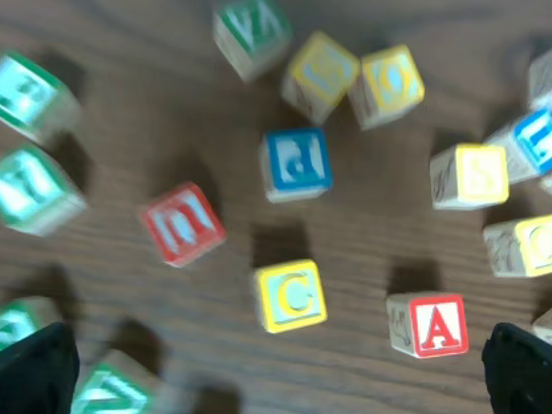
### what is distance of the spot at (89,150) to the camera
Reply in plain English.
Seen from the camera, the spot at (89,150) lies at a depth of 0.232 meters.

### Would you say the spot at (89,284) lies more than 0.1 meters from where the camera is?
Yes.

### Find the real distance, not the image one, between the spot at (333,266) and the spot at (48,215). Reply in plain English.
The spot at (48,215) lies at a distance from the spot at (333,266) of about 0.150 meters.

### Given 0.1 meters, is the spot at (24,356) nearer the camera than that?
Yes.

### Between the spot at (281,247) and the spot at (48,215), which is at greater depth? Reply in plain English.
Between the spot at (281,247) and the spot at (48,215), the greater distance from the camera belongs to the spot at (281,247).

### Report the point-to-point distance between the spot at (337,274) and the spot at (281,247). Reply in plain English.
distance from the spot at (337,274) to the spot at (281,247) is roughly 0.035 meters

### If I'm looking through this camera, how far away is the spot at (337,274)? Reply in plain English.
The spot at (337,274) lies at roughly 0.244 meters from the camera.

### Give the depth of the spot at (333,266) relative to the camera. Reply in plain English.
Measured from the camera, the spot at (333,266) is 0.245 meters away.

